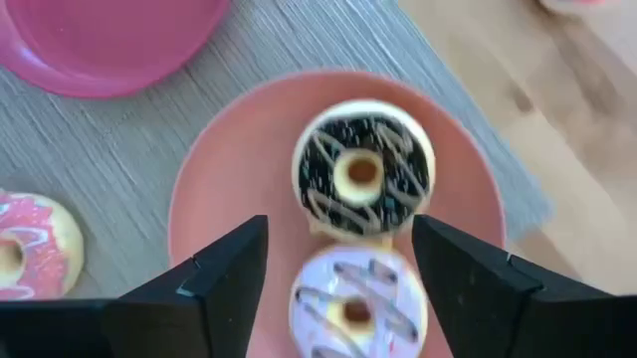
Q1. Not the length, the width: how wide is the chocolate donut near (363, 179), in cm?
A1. 7.7 centimeters

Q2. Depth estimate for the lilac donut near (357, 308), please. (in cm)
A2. 18.0 centimeters

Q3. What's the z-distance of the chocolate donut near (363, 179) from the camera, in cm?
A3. 18.1 centimeters

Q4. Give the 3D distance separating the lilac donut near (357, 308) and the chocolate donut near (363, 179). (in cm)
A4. 7.2 centimeters

